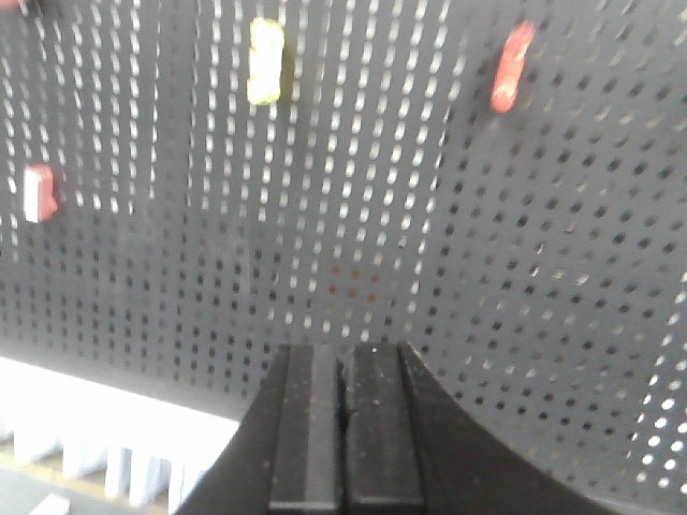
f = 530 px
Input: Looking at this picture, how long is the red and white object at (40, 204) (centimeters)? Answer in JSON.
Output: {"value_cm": 4.7}
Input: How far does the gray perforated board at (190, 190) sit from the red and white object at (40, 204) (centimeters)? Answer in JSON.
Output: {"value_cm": 12.7}
